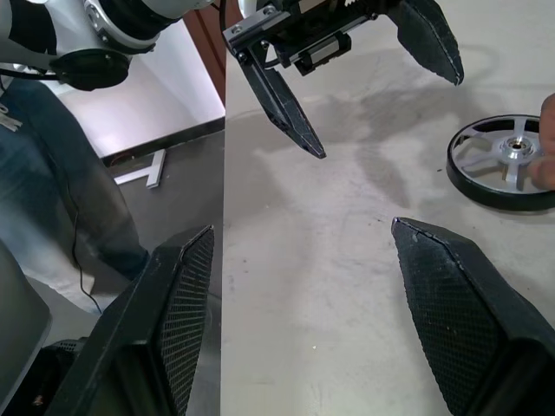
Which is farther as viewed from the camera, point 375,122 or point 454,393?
point 375,122

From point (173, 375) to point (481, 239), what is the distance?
0.722 ft

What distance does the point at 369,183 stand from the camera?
0.928 feet

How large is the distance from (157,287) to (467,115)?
1.057 feet

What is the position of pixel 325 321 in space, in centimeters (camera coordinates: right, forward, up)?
(3.3, 21.5, -7.2)

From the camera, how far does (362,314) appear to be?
211 millimetres

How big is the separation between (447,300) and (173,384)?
5.9 centimetres

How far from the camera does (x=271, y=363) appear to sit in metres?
0.207

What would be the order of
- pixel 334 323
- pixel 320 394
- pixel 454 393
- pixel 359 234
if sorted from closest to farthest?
1. pixel 454 393
2. pixel 320 394
3. pixel 334 323
4. pixel 359 234

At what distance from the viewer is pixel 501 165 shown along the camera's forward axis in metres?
0.236

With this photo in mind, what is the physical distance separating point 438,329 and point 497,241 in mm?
176

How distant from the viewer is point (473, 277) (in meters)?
0.067

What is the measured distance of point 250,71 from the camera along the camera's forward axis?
204mm

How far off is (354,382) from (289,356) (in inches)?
1.60

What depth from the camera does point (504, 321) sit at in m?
0.059

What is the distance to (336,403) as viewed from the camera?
0.182 metres

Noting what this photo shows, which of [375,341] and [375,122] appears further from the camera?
[375,122]

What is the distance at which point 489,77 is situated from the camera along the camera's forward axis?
0.331m

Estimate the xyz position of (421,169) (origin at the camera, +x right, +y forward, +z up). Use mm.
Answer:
(120, 276, 31)

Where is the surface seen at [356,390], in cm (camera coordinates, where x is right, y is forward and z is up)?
(4.5, 18.4, -9.9)

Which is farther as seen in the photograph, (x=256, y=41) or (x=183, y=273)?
(x=256, y=41)

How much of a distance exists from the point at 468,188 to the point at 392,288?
0.089m

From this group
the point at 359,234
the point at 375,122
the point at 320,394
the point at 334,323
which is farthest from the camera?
the point at 375,122
